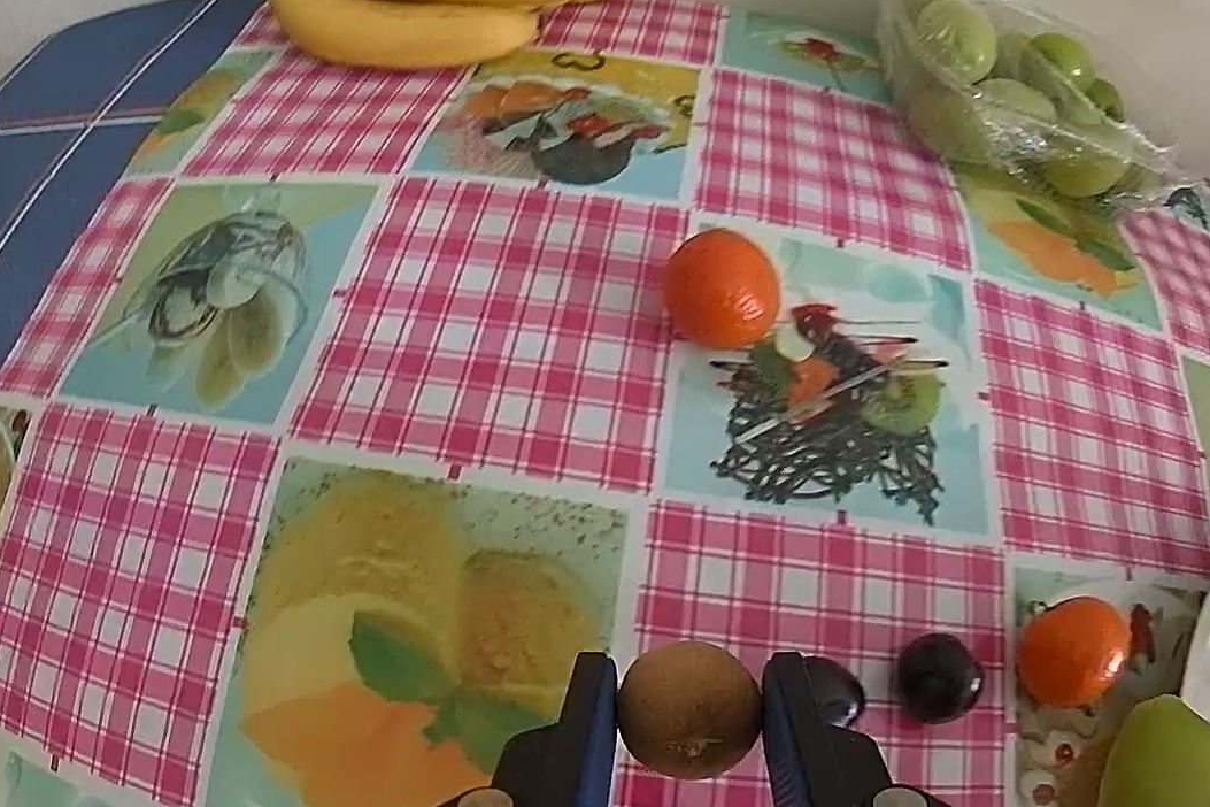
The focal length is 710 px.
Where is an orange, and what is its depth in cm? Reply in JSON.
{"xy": [719, 282], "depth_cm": 21.5}
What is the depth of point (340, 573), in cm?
19.3
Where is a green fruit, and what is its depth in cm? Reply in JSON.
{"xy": [1173, 775], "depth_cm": 11.9}
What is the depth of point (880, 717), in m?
0.200
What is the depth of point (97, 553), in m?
0.180
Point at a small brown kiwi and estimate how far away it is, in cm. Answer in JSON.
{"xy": [687, 712], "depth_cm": 11.3}
